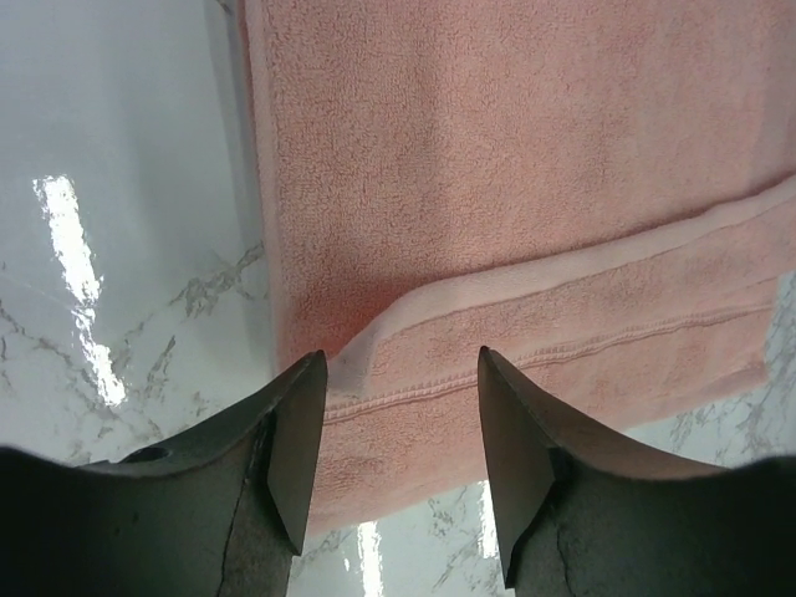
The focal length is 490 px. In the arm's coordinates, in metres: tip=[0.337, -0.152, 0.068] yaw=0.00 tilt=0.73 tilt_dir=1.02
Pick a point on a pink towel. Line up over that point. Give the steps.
Pink towel: pixel (493, 173)
Spot straight below the gripper: (365, 332)
Offset right in the image ≈ 0.063 m
Offset up in the image ≈ 0.054 m
Image right, in the arm's axes = (cos(yaw), sin(yaw)) = (cos(0.00), sin(0.00)) = (1.000, 0.000)
Image up, in the arm's axes = (-sin(yaw), cos(yaw)) = (0.000, 1.000)
Move = offset right × image right + offset up × image up = 0.063 × (1.000, 0.000) + 0.054 × (0.000, 1.000) = (0.063, 0.054) m
Target = tip + move = (0.337, -0.152) + (0.063, 0.054) = (0.400, -0.098) m
Distance to move = √(0.063² + 0.054²) = 0.083 m
Lined up to begin with (within 0.02 m)? 0.083 ≥ 0.02, so no
